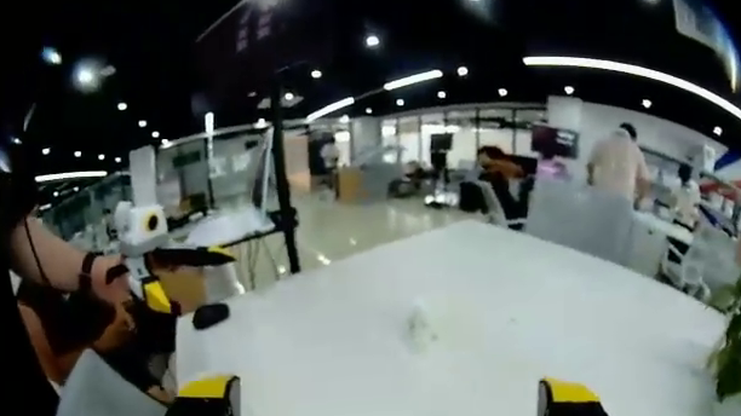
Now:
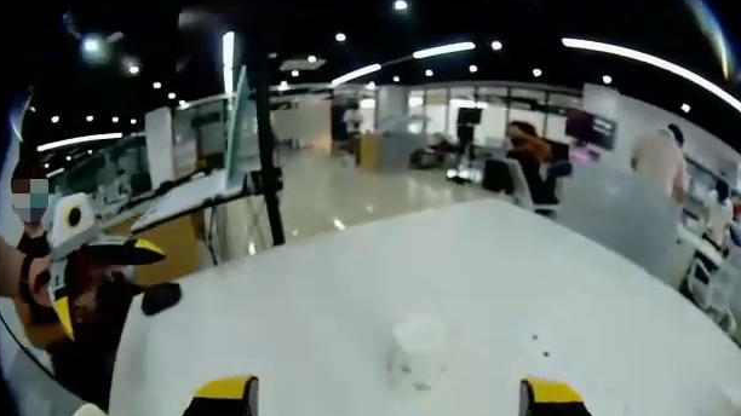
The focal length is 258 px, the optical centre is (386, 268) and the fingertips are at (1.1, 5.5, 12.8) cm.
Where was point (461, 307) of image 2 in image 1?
[452, 299]
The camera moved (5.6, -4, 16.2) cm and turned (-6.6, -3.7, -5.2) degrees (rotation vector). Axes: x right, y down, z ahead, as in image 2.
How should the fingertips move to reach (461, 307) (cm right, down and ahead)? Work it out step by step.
Same point in image 1: (452, 299)
Lens distortion: small
With the camera's turn undone = (452, 299) rotated by (6.6, 3.7, 5.2) degrees = (468, 276)
Disparity in y = 276 - 307 = -31 px
Pixels from centre = 276 - 268 = 8 px
Depth = (focal length * move down - pixels from centre * move ahead) / disparity = (258 * (-4) - 8 * 16.2) / (-31) = (-1032 - 129.6) / (-31) = -1161.6 / (-31) = 37.5 cm
Right of the camera ≈ 11.4 cm
Down from the camera ≈ 5.9 cm
Offset = (right, down, depth) - fingertips = (11.4, 5.9, 37.5) - (1.1, 5.5, 12.8) = (10.3, 0.4, 24.7) cm
Would the fingertips close on that exact spot? no
